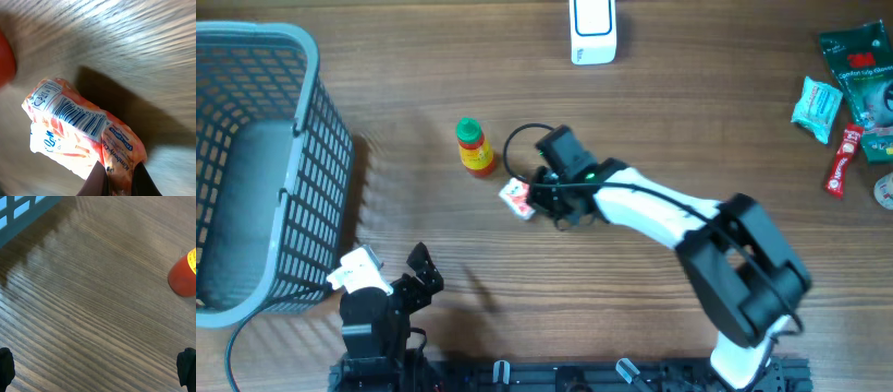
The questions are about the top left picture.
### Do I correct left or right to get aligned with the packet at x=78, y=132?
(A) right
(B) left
(B) left

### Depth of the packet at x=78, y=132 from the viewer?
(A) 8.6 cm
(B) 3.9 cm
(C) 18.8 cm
(A) 8.6 cm

